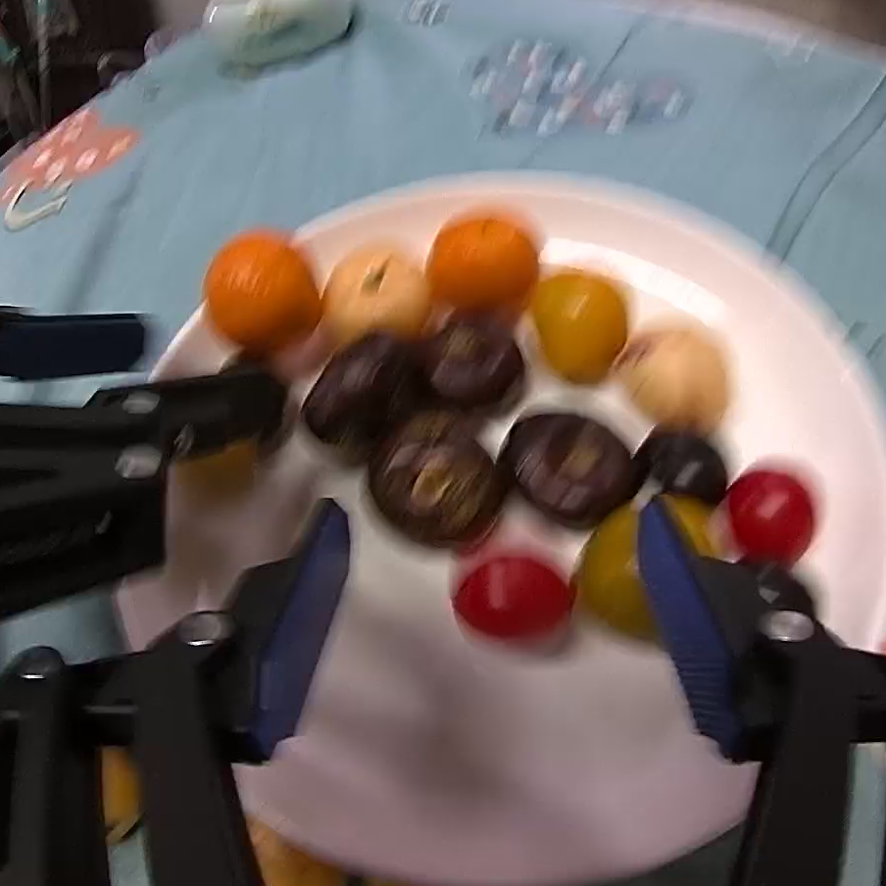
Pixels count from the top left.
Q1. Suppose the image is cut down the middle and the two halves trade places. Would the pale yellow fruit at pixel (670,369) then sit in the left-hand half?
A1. yes

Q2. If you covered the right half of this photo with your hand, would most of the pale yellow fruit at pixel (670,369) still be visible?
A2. no

